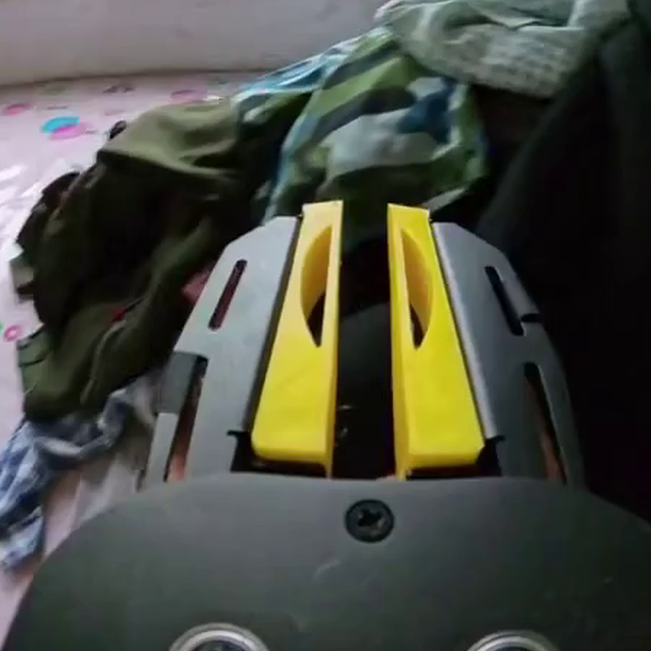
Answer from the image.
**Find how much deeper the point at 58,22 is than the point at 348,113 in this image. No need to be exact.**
~87 centimetres

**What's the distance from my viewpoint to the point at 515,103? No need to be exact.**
~25 centimetres

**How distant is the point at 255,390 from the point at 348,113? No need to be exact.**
~30 centimetres

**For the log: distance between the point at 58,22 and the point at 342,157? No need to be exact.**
~182 centimetres

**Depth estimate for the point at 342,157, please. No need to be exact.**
~29 centimetres

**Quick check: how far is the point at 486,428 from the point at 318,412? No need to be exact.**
~3 centimetres

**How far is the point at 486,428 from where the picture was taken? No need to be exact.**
~7 centimetres

